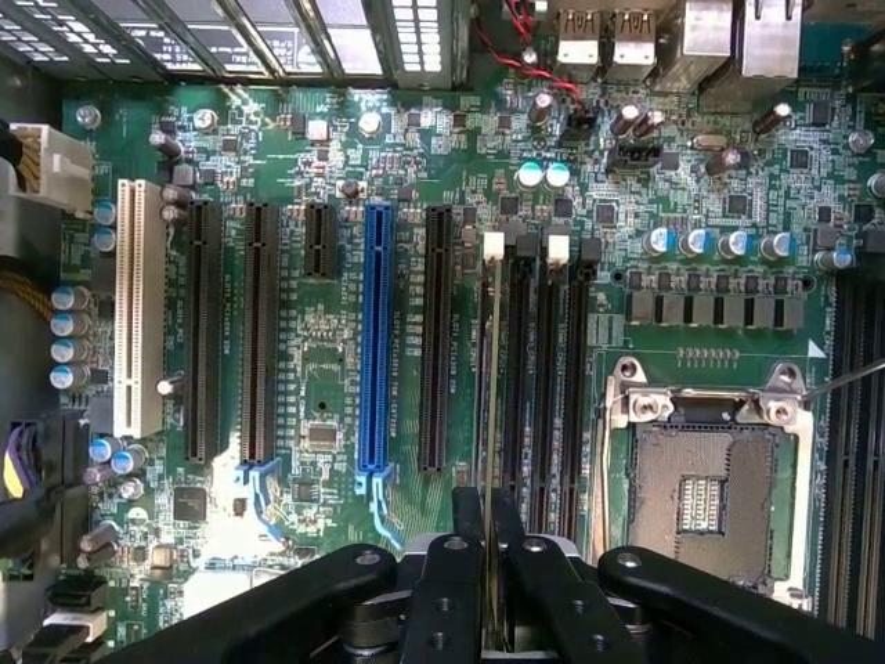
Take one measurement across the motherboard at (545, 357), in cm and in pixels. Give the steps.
Actual span: about 26.4 cm
Edge pixels: (88, 366), (831, 353)
Span in the image = sqrt((831 - 88)^2 + (366 - 353)^2) = 743 px
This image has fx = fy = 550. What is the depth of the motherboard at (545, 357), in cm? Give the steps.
Distance from the camera = focal length * actual span / span in the image = 550 * 26.4 / 743 = 19.5 cm
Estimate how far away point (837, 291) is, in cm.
18.8
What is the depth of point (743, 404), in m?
0.189
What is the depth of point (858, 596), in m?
0.191
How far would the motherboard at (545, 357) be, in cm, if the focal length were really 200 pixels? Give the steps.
Distance from the camera = focal length * actual span / span in the image = 200 * 26.4 / 743 = 7.1 cm
